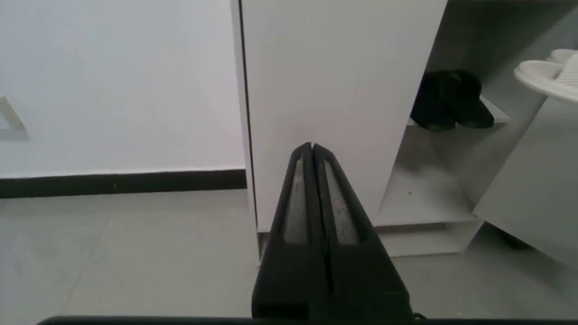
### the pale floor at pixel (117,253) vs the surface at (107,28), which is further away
My answer is the pale floor at pixel (117,253).

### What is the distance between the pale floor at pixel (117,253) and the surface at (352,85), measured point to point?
I get 62.7 centimetres.

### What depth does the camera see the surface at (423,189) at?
Maybe 65.1 centimetres.

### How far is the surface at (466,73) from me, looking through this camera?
It's roughly 55.9 centimetres from the lens.

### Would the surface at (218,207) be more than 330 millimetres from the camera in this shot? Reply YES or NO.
YES

